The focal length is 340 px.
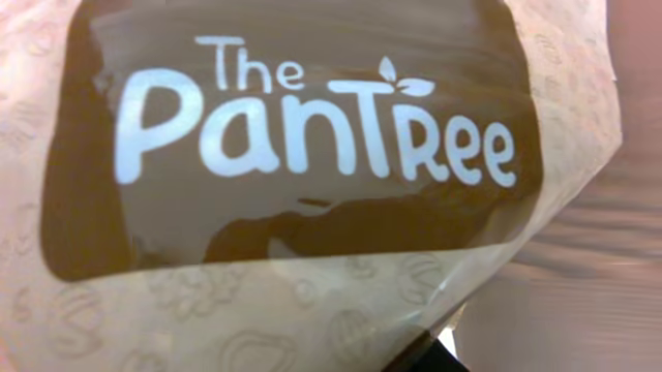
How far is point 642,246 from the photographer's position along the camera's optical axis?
16.5 cm

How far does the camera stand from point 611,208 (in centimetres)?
16.0

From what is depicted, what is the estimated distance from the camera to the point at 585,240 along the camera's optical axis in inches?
6.50

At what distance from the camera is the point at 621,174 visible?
156 millimetres

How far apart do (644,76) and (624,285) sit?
0.103 m

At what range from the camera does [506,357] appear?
0.185 meters

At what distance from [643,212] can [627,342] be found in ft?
0.248

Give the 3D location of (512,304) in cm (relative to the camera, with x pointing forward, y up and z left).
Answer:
(17.6, -6.2, -9.5)

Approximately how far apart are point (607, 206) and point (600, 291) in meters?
0.048

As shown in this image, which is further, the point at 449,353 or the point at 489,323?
the point at 489,323

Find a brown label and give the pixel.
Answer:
(300, 223)

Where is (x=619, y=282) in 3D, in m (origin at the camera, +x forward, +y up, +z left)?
(0.171, -0.050, -0.147)

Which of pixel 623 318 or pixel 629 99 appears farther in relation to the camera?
pixel 623 318

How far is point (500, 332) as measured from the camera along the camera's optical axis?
181 millimetres

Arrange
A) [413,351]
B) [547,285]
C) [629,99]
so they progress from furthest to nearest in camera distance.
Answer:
1. [547,285]
2. [629,99]
3. [413,351]

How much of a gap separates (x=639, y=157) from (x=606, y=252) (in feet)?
0.159

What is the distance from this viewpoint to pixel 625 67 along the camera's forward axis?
5.64 inches

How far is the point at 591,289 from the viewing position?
0.566 feet
